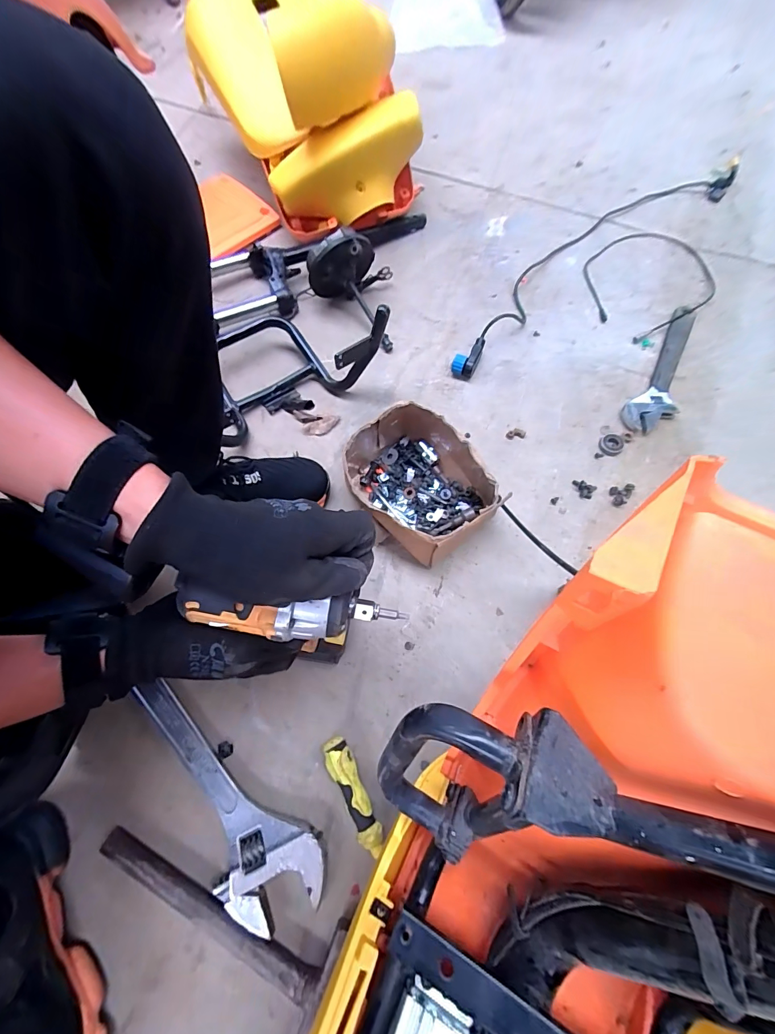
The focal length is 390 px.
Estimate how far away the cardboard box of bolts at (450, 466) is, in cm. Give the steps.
Edges: (369, 422), (470, 536)
Real size ≈ 21.4 cm
Size in pixels = √((470 − 369)² + (536 − 422)²) = 152 px
Distance from the camera = focal length × real size ÷ size in pixels = 390 × 21.4 ÷ 152 = 54.9 cm
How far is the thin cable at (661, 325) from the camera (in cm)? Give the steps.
Edges: (600, 321), (704, 259)
Real size ≈ 23.1 cm
Size in pixels = √((704 − 600)² + (321 − 259)²) = 121 px
Distance from the camera = focal length × real size ÷ size in pixels = 390 × 23.1 ÷ 121 = 74.5 cm
